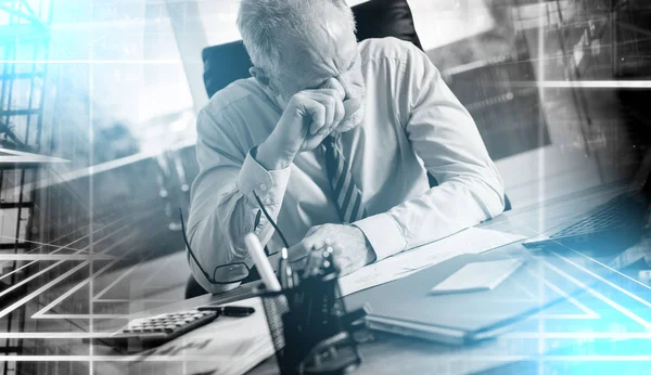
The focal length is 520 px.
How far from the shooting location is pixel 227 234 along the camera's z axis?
1.08 m

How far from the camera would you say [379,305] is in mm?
950

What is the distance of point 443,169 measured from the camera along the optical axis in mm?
1144

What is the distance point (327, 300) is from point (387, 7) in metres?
0.69

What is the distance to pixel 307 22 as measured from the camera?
41.9 inches

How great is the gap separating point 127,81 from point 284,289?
63cm

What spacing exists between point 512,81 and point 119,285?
101cm

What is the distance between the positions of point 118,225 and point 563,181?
3.35 feet

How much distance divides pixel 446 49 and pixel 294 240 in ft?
1.86

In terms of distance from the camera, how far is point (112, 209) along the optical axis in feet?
3.84

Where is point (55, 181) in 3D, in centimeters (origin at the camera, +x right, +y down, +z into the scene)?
(-63, -1, 121)

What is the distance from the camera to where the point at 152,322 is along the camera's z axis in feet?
3.52

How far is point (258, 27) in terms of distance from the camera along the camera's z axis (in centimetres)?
111

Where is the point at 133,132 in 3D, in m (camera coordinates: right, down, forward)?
(-0.43, -0.12, 1.18)

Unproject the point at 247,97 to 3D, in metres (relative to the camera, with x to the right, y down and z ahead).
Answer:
(-0.17, -0.20, 1.14)

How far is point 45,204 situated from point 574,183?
4.05 ft

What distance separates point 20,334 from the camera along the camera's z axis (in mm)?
1154

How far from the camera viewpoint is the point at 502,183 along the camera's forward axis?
46.2 inches
